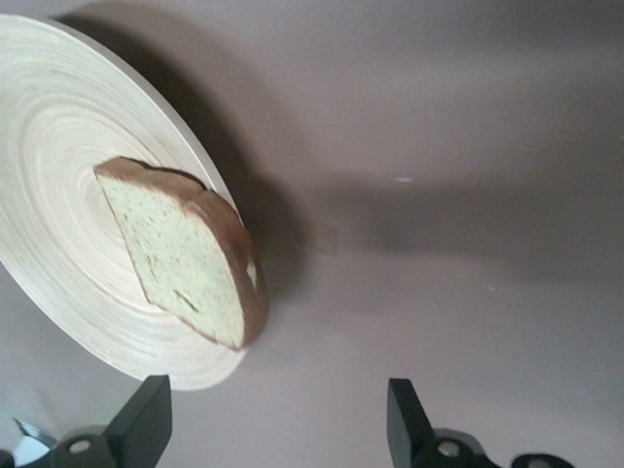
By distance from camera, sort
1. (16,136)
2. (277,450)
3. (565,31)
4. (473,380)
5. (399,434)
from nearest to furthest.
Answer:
(399,434) → (565,31) → (473,380) → (16,136) → (277,450)

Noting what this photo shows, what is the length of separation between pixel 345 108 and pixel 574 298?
15.2 cm

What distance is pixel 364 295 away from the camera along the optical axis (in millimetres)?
297

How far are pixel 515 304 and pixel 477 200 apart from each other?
0.07m

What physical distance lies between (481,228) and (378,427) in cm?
19.9

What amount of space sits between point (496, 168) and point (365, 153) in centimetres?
6.6

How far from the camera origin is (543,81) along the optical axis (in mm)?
190

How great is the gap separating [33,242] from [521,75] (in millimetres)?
410

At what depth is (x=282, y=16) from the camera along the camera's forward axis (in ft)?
0.75

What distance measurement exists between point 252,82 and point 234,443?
386 mm

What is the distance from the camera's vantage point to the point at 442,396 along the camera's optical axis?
0.31m

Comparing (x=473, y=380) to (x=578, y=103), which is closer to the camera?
(x=578, y=103)

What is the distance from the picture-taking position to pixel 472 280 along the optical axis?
0.832ft

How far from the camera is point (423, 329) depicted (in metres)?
0.29

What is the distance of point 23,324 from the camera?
0.61 m

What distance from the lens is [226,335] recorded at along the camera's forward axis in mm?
294

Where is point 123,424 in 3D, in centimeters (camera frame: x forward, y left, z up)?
(12.3, 5.0, -5.1)

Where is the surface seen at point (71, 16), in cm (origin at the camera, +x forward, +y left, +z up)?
(29.7, 15.7, 14.3)

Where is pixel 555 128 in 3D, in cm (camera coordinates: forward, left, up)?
(19.7, -10.6, 4.6)

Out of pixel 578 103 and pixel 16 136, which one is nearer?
pixel 578 103

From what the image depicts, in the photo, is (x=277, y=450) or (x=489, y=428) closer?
(x=489, y=428)

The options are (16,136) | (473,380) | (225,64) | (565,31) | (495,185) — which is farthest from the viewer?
(16,136)

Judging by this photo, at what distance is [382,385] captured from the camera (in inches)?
13.07
